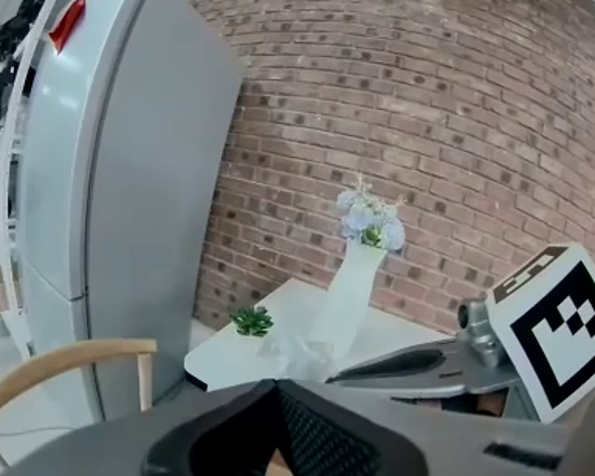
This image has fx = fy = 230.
| sensor-to-pixel x=471, y=141 distance | 0.707 meters |
| 3D dist pixel x=302, y=276 to pixel x=344, y=172 | 0.413 meters |
| viewer distance to pixel x=411, y=186 | 0.772 meters |
| pixel x=302, y=276 depth beyond pixel x=324, y=391 | 0.802 meters |
| pixel x=152, y=222 depth value | 0.630 meters |
| pixel x=344, y=172 camera depth | 0.828 meters |
